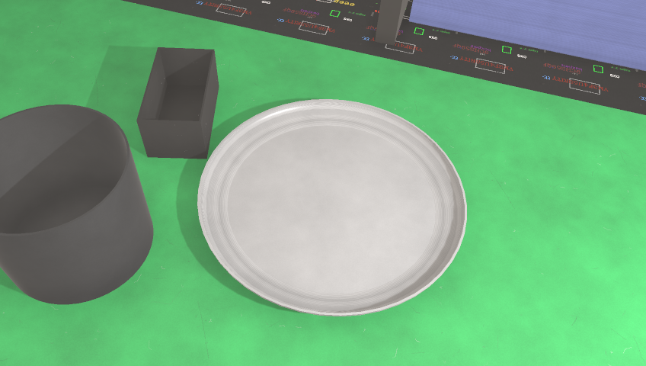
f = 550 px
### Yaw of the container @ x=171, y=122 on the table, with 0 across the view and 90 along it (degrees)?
90

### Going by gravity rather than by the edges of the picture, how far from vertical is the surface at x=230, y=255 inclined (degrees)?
70

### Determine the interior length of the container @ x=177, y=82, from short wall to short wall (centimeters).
10.1

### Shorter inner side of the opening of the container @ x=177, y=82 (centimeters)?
5.4

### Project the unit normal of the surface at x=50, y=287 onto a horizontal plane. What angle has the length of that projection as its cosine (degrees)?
1

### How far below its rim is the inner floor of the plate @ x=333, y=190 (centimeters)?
1.4

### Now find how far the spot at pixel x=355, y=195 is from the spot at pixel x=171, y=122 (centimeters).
17.9

